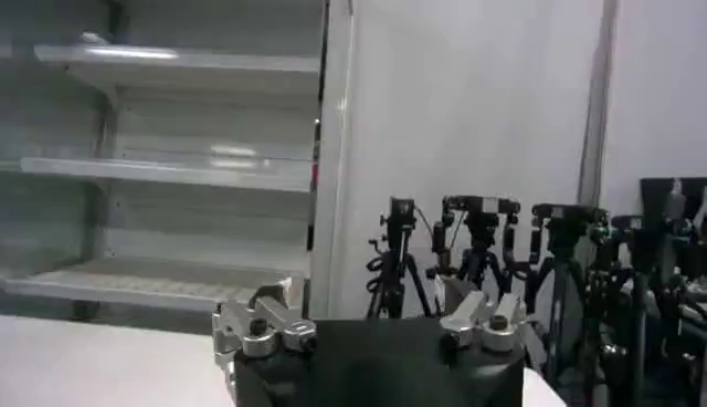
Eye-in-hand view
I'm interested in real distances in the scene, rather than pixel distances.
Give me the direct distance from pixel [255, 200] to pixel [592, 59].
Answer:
roughly 1.51 m
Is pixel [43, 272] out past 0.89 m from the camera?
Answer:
yep
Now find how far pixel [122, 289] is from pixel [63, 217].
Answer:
roughly 0.45 m
